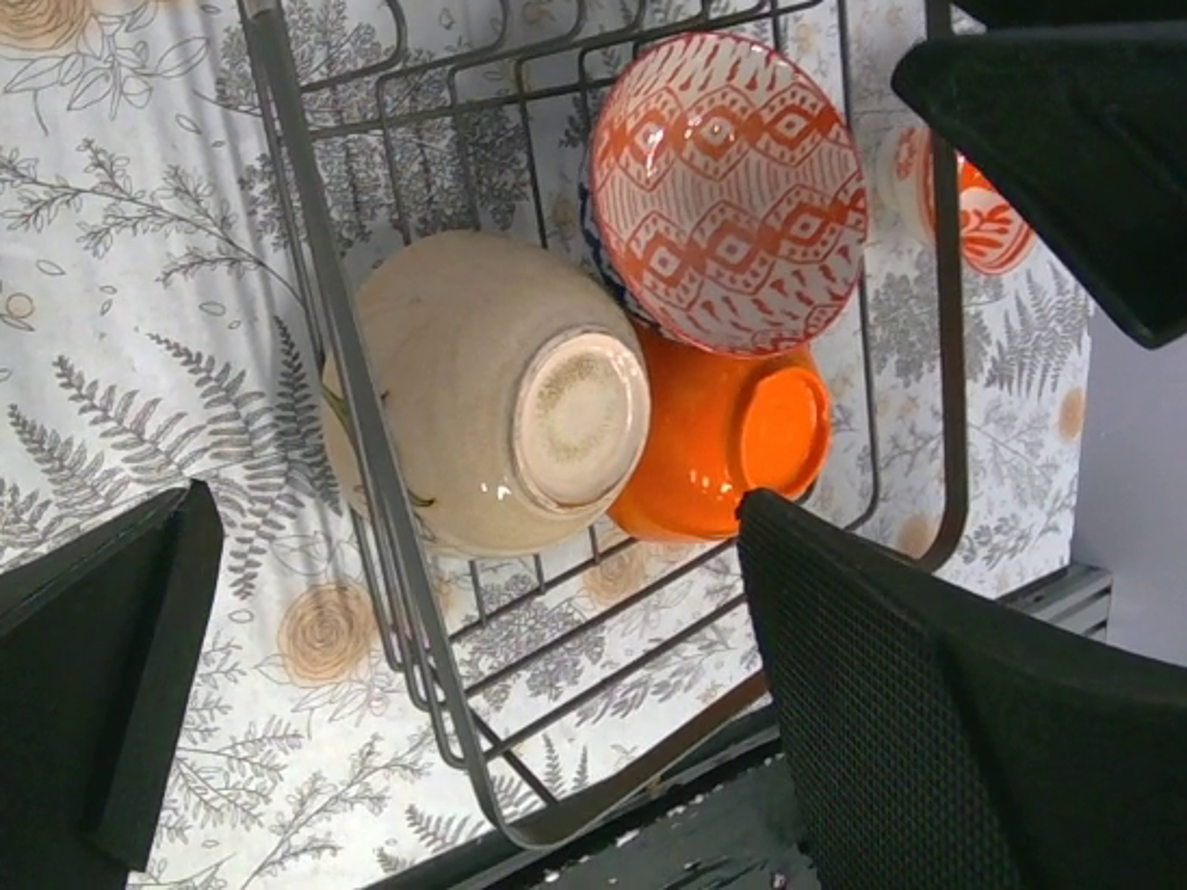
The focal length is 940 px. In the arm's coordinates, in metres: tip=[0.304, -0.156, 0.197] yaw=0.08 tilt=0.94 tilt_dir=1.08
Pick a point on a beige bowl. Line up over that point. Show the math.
Beige bowl: pixel (494, 390)
Spot straight below the gripper: (137, 380)
Offset right in the image ≈ 0.077 m
Offset up in the image ≈ 0.001 m
Image right, in the arm's axes = (cos(yaw), sin(yaw)) = (cos(0.08), sin(0.08)) = (0.997, 0.080)
Image up, in the arm's axes = (-sin(yaw), cos(yaw)) = (-0.080, 0.997)
Move = offset right × image right + offset up × image up = 0.077 × (0.997, 0.080) + 0.001 × (-0.080, 0.997) = (0.077, 0.007) m
Goal = tip + move = (0.304, -0.156) + (0.077, 0.007) = (0.381, -0.149) m
Length of the move = √(0.077² + 0.007²) = 0.077 m
Lined up to begin with (within 0.02 m)? 0.077 ≥ 0.02, so no
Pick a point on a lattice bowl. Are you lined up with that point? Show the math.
Lattice bowl: pixel (720, 189)
Spot straight below the gripper: (137, 380)
Offset right in the image ≈ 0.170 m
Offset up in the image ≈ 0.063 m
Image right, in the arm's axes = (cos(yaw), sin(yaw)) = (cos(0.08), sin(0.08)) = (0.997, 0.080)
Image up, in the arm's axes = (-sin(yaw), cos(yaw)) = (-0.080, 0.997)
Move = offset right × image right + offset up × image up = 0.170 × (0.997, 0.080) + 0.063 × (-0.080, 0.997) = (0.164, 0.076) m
Goal = tip + move = (0.304, -0.156) + (0.164, 0.076) = (0.468, -0.080) m
Length of the move = √(0.164² + 0.076²) = 0.181 m
Lined up (within 0.02 m)? 0.181 ≥ 0.02, so no
